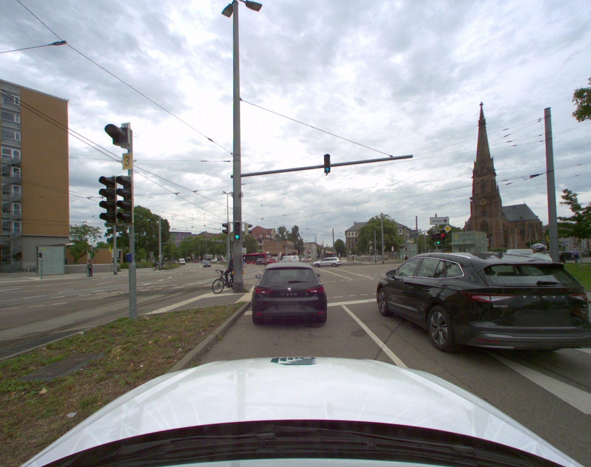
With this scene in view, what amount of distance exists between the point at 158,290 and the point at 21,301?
5621mm

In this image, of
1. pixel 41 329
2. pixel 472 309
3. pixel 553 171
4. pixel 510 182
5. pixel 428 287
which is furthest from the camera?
pixel 510 182

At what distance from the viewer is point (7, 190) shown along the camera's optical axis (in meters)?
53.1

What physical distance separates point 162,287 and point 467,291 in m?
17.0

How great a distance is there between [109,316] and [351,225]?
3080 cm

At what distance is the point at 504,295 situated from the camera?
361 cm

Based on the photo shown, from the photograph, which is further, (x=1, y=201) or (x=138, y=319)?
(x=1, y=201)

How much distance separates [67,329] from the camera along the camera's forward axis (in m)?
6.42

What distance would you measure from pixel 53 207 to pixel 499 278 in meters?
78.5

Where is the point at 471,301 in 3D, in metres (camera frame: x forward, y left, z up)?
(3.80, -2.45, -0.94)

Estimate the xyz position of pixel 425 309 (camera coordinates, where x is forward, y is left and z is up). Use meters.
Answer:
(4.97, -2.37, -1.37)

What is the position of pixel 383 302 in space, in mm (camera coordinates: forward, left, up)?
(7071, -2296, -1783)

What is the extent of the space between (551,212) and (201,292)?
21.0m

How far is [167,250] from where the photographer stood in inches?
2442

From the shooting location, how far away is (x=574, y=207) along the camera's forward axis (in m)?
20.4

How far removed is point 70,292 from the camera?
15.2 m

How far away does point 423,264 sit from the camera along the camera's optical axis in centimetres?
540

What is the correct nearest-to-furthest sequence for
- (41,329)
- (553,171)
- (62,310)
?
(41,329), (62,310), (553,171)

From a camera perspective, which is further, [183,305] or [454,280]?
[183,305]

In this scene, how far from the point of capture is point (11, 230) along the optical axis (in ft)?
177

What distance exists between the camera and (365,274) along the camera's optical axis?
24.4 meters

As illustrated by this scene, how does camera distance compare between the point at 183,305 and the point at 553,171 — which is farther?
the point at 553,171

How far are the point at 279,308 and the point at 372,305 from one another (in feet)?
13.6
